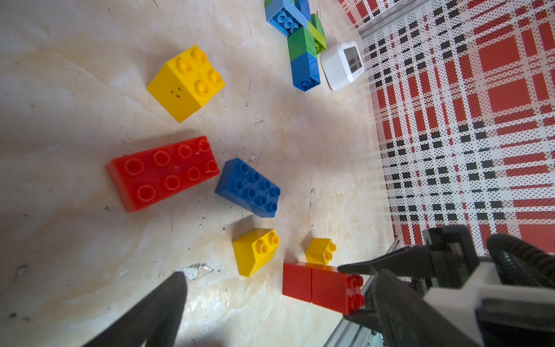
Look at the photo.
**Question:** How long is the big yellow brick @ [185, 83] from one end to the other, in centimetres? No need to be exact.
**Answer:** 5 centimetres

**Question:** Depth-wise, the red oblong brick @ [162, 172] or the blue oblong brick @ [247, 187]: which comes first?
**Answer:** the red oblong brick

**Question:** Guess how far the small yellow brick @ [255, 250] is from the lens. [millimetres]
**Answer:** 166 millimetres

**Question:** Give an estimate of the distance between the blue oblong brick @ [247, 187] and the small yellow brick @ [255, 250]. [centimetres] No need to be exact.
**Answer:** 5 centimetres

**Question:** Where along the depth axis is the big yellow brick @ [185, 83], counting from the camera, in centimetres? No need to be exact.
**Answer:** 13 centimetres

